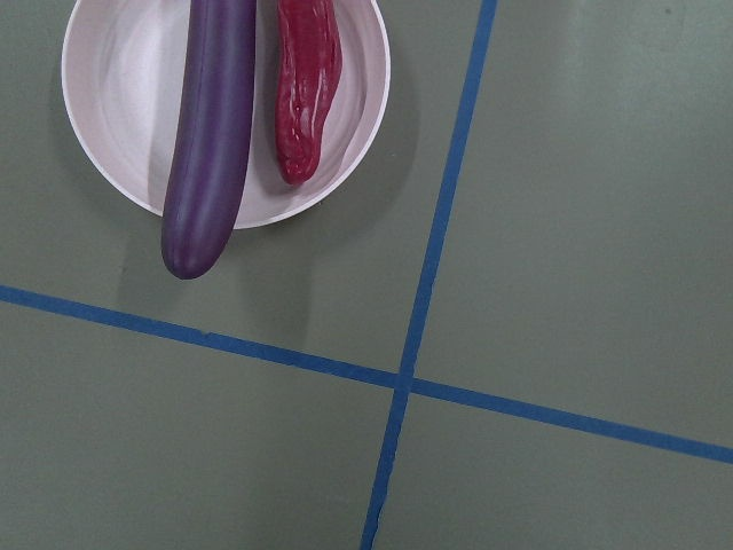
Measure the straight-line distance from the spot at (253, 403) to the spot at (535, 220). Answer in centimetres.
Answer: 22.0 cm
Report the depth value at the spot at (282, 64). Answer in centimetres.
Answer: 32.2 cm
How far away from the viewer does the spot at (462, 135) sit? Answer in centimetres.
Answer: 35.0 cm
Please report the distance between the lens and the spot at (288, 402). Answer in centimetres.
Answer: 34.7 cm
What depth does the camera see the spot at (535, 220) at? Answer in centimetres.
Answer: 35.0 cm
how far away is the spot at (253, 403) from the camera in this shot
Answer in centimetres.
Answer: 34.6 cm
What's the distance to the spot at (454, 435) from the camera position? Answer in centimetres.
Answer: 34.8 cm
